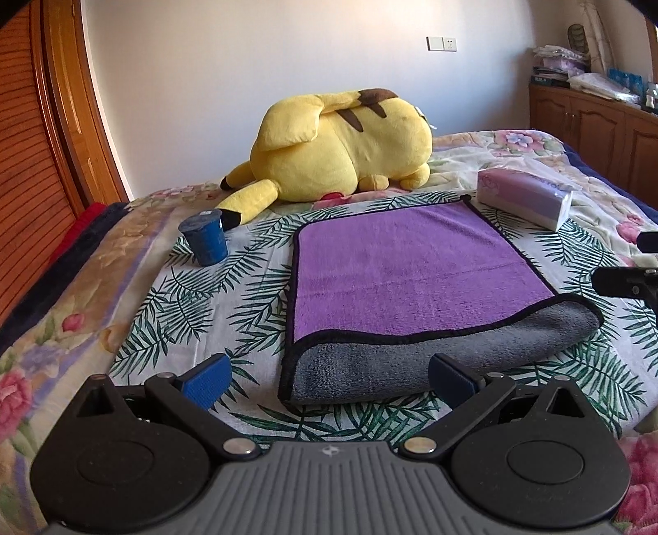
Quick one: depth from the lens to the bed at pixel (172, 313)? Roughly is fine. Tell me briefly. 338 millimetres, roughly.
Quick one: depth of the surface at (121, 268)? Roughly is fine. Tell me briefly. 457 millimetres, roughly.
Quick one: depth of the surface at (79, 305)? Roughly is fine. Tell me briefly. 376 millimetres, roughly.
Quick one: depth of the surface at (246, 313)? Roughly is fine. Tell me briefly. 321 millimetres, roughly.
